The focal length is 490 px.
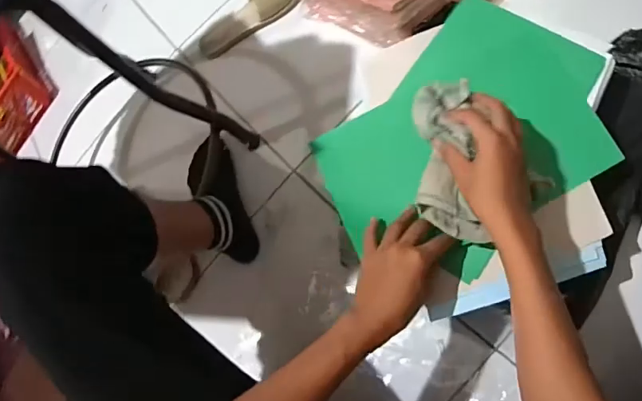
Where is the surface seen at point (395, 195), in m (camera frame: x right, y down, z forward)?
(0.085, -0.005, 0.558)

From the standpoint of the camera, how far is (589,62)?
532 millimetres

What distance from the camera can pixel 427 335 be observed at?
2.057 feet

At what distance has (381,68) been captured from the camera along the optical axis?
78.6 cm

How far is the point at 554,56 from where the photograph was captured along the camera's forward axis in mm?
546

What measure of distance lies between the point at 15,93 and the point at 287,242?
0.795 meters

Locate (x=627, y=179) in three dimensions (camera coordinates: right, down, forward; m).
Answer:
(0.393, -0.020, 0.547)

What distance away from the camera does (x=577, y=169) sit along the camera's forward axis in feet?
1.635

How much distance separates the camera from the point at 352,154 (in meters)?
0.592

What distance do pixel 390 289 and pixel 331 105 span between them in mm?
407

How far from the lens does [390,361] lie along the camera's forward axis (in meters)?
0.636

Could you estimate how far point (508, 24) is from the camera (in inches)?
22.71

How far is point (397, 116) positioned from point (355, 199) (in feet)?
0.367

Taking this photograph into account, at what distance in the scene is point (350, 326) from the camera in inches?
17.30

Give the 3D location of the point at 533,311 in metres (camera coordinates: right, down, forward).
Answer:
(0.173, 0.097, 0.379)
